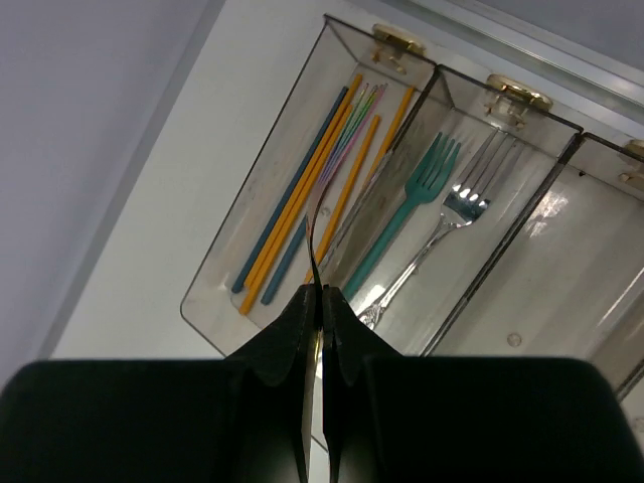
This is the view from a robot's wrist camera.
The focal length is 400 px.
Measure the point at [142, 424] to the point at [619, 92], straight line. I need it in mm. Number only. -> 310
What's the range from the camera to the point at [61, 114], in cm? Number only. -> 33.7
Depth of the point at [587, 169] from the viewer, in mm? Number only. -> 231
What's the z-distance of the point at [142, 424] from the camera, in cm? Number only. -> 3.1
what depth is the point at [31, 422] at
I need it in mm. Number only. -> 31
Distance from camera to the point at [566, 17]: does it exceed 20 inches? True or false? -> False.
